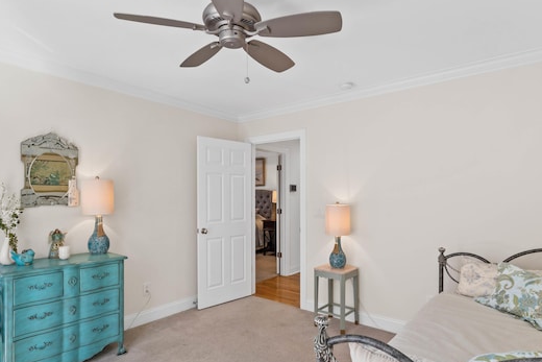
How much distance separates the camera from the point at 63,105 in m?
3.07

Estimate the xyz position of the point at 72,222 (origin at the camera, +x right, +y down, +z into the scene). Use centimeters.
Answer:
(-184, 39, 310)

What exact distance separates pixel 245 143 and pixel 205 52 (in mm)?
2593

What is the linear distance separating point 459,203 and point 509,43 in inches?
53.1

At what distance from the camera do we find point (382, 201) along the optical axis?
11.6ft

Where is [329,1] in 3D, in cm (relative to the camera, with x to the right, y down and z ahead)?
(35, -106, 204)

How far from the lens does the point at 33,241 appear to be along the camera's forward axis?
2.84m

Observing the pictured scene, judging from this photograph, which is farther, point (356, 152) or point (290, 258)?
point (290, 258)

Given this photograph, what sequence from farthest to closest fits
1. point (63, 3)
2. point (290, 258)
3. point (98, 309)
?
point (290, 258) → point (98, 309) → point (63, 3)

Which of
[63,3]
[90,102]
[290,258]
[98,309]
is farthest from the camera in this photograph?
[290,258]

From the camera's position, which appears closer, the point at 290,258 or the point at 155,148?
the point at 155,148

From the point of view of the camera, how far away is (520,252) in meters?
2.76

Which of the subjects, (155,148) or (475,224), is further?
(155,148)

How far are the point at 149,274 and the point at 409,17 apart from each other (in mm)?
3387

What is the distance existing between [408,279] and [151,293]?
8.92ft

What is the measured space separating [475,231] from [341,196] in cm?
135

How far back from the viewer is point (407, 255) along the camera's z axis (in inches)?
132

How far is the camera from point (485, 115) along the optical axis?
118 inches

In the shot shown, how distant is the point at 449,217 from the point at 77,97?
3.65 m

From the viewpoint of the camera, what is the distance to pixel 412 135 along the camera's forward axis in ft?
11.1

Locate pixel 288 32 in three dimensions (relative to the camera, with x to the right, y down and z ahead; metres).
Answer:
(0.09, -0.78, 1.81)

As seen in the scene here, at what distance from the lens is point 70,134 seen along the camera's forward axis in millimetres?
3110

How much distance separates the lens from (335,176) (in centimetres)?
389
